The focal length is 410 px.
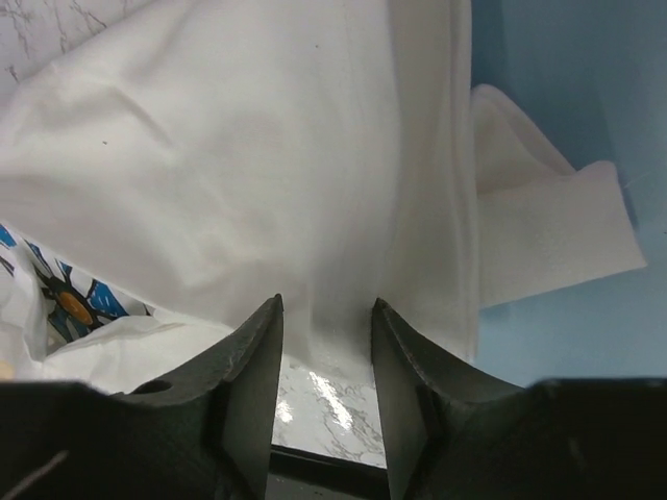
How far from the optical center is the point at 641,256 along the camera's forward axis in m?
0.111

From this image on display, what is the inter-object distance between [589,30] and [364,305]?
0.338 ft

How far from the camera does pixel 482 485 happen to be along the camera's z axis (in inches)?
1.94

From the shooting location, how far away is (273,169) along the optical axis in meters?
0.163

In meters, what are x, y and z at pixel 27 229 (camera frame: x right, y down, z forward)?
(-0.171, -0.012, 0.227)

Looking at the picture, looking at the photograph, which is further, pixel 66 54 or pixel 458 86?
pixel 66 54

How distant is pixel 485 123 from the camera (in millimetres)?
116

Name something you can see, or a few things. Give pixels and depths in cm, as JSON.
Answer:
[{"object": "white cloth", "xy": [262, 156], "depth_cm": 16.3}, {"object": "light-blue mat", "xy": [563, 125], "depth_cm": 11.2}]

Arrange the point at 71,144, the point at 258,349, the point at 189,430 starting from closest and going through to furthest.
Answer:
the point at 189,430
the point at 258,349
the point at 71,144

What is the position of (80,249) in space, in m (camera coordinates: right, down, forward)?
(-0.137, -0.001, 0.221)

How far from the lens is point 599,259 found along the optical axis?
0.114m

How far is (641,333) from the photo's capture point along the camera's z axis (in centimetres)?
13.1

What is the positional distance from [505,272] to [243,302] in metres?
0.121

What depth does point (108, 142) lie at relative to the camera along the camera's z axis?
0.640 feet

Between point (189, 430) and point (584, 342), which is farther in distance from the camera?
point (584, 342)

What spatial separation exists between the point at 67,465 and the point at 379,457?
0.247 metres

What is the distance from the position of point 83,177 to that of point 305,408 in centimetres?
18.7

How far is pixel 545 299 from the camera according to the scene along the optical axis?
141 millimetres
